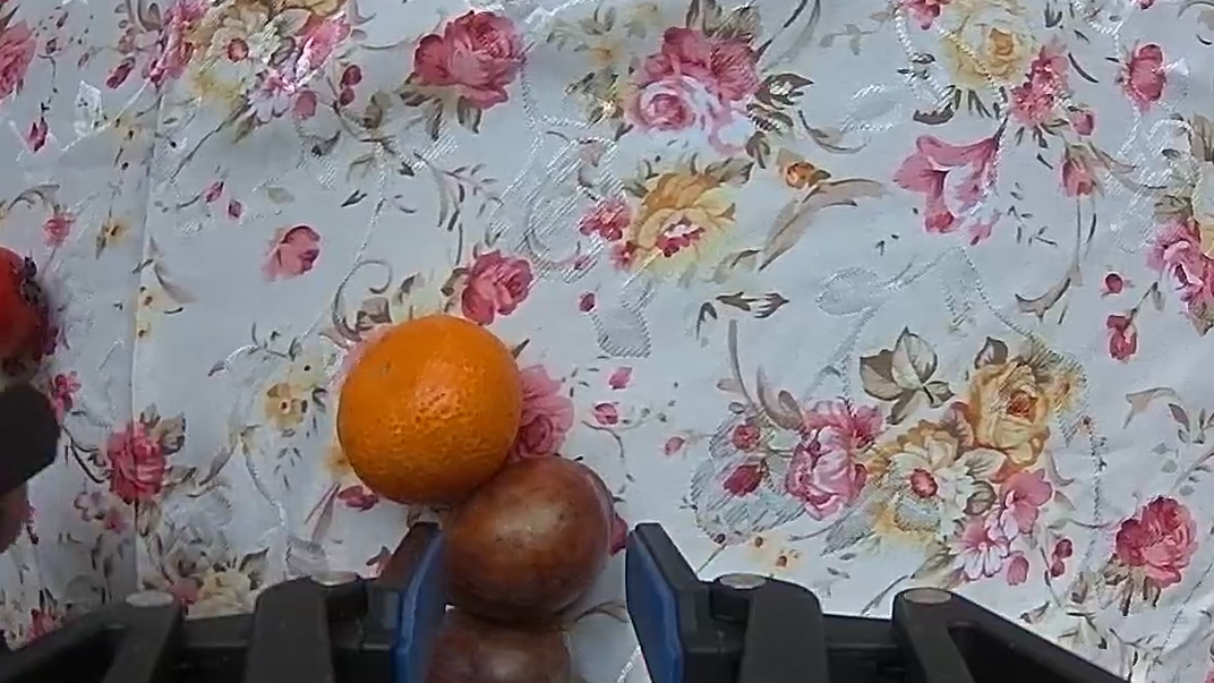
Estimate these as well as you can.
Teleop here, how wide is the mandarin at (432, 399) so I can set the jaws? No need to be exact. Maybe 4 cm.
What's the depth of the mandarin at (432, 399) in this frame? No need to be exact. 16 cm from the camera.
